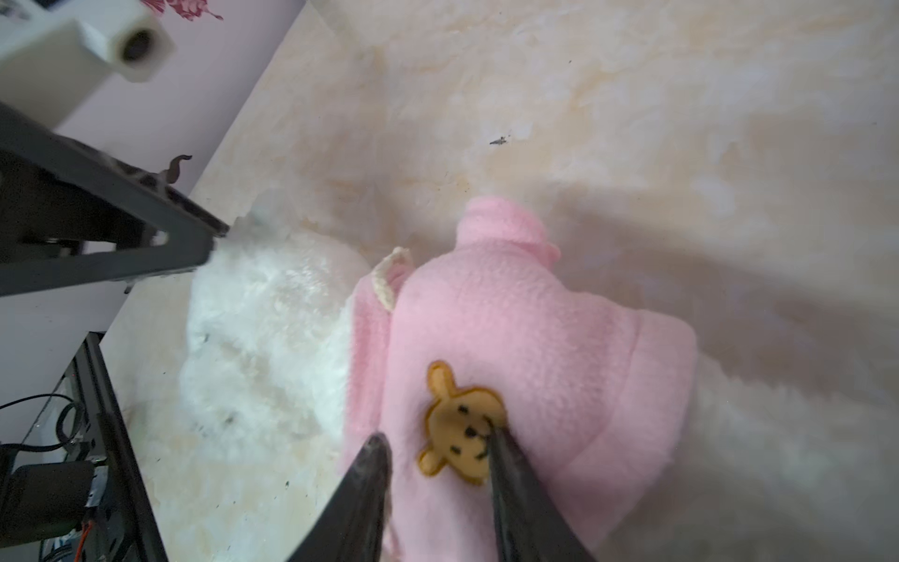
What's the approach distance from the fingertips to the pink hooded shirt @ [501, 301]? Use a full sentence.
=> The gripper's remaining advance to be level with the pink hooded shirt is 1.8 cm.
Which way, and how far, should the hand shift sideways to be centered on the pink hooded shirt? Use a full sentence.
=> The lateral offset of the pink hooded shirt from the gripper fingertips is 2.1 cm to the right.
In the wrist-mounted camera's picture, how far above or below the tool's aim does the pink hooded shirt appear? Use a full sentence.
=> On the wrist cam picture, the pink hooded shirt is away from where the fingers aim, vertically, by 3.6 cm up.
